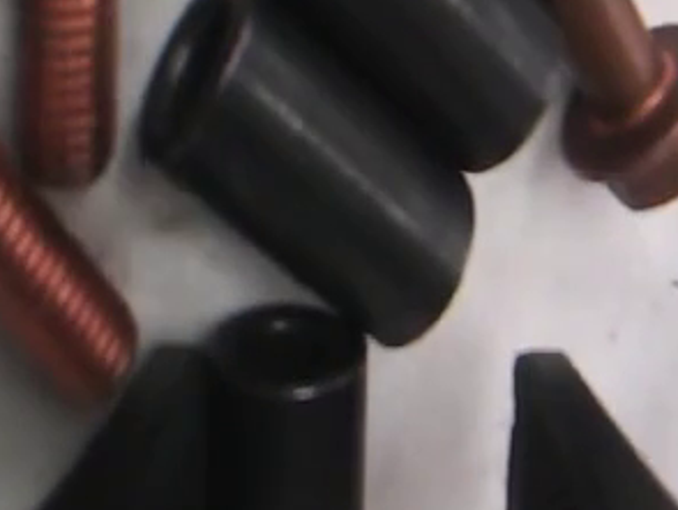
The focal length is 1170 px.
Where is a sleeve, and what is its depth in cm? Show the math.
Location: (287, 506)
Endpoints: (206, 496), (360, 499)
Span in the image = sqrt((360 - 206)**2 + (499 - 496)**2) = 154 px
Physical span ~ 1.5 cm
Depth = focal length * physical span / span in the image = 1170 * 1.5 / 154 = 11.4 cm
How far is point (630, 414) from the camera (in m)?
0.160
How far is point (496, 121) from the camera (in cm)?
11.5
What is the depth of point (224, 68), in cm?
10.1
